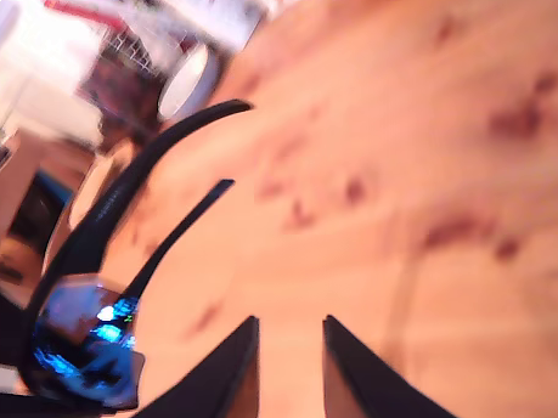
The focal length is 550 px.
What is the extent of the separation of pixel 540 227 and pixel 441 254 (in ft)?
0.192

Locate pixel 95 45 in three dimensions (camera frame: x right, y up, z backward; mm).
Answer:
(-299, 267, -907)

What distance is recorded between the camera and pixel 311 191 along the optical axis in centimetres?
46.4

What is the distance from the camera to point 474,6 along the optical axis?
1.349 ft

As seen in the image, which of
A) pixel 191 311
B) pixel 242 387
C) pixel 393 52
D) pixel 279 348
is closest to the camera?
pixel 242 387

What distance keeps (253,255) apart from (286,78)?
8.93 inches

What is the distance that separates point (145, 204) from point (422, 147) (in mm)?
519

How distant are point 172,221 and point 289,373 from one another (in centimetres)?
35.5

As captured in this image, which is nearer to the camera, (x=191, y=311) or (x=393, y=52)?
(x=393, y=52)

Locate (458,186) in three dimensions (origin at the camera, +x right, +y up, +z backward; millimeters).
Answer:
(110, 14, -336)

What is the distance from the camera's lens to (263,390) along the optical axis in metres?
0.391

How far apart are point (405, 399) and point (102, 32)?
2.948ft

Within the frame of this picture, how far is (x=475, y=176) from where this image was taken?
329 mm

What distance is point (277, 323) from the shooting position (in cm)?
41.4

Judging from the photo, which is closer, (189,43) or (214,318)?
(214,318)

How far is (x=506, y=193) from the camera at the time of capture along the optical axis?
30.6 cm

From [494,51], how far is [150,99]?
0.661 meters

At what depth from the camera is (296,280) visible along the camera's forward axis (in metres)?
0.422

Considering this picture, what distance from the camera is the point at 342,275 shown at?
0.383 meters

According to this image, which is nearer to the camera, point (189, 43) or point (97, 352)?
point (97, 352)

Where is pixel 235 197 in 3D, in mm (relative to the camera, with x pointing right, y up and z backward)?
(-46, 12, -579)

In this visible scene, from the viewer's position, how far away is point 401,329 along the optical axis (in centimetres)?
31.8

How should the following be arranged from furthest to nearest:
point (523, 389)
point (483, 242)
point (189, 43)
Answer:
1. point (189, 43)
2. point (483, 242)
3. point (523, 389)
